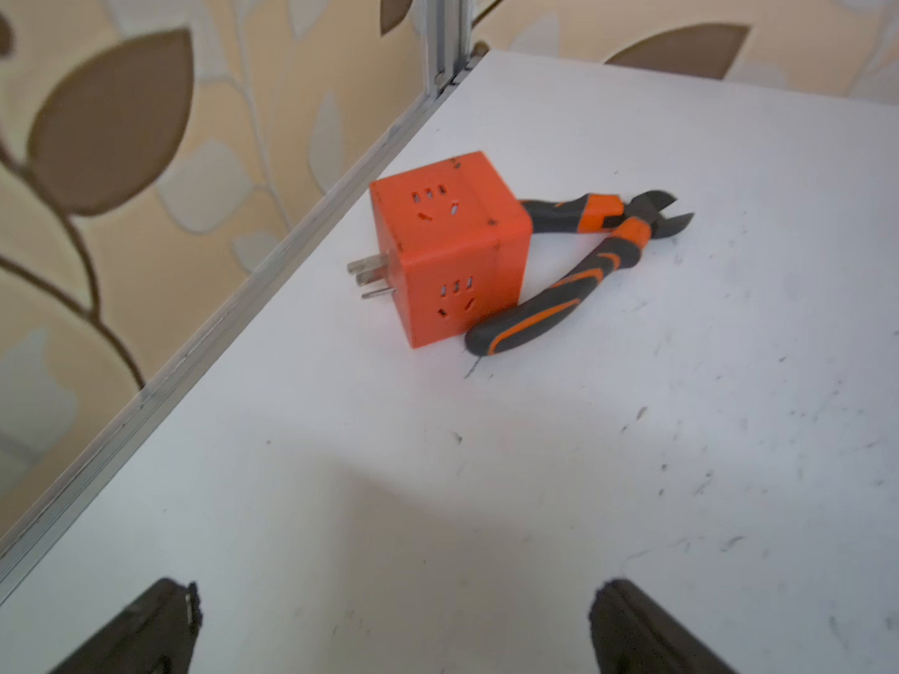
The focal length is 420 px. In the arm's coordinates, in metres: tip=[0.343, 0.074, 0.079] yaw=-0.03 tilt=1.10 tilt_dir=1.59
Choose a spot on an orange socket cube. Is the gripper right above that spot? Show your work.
Orange socket cube: at (447, 248)
Where the gripper would land: (410, 632)
Offset right in the image ≈ 0.022 m
Offset up in the image ≈ 0.125 m
Image right, in the arm's axes = (cos(yaw), sin(yaw)) = (cos(-0.03), sin(-0.03)) = (1.000, -0.030)
Image up, in the arm's axes = (-sin(yaw), cos(yaw)) = (0.030, 1.000)
Move = offset right · image right + offset up · image up = 0.022 · (1.000, -0.030) + 0.125 · (0.030, 1.000) = (0.026, 0.124) m
Goal = tip + move = (0.343, 0.074) + (0.026, 0.124) = (0.369, 0.198) m
Length of the move = √(0.026² + 0.124²) = 0.127 m
Lined up (within 0.02 m)? 0.127 ≥ 0.02, so no
